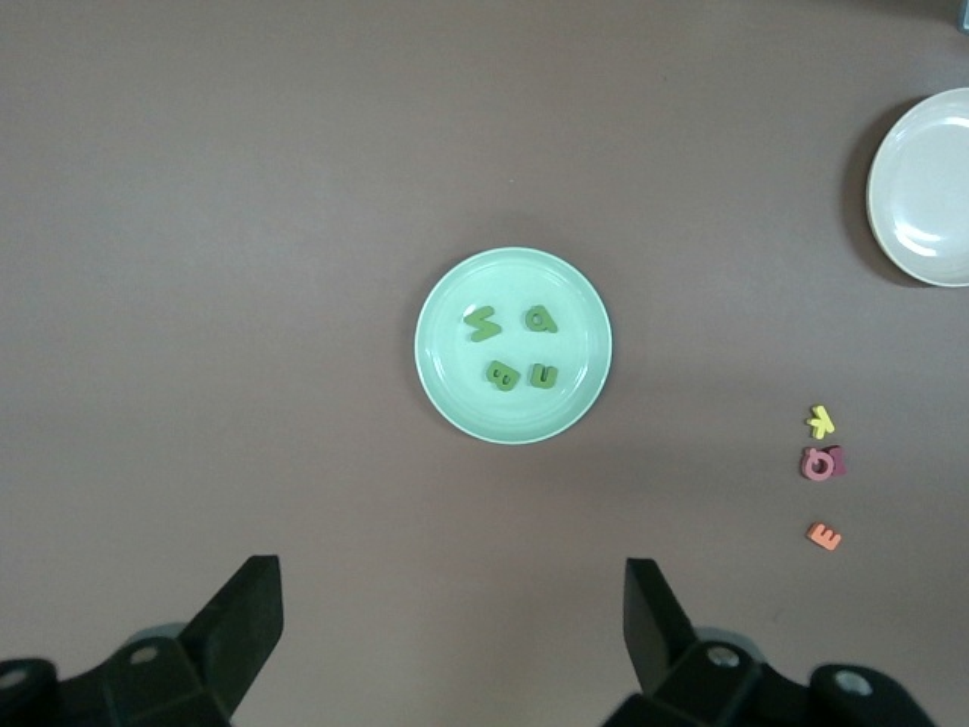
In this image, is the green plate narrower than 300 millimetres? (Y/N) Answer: Y
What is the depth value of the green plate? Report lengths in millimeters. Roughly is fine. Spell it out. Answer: Six hundred fourteen millimetres
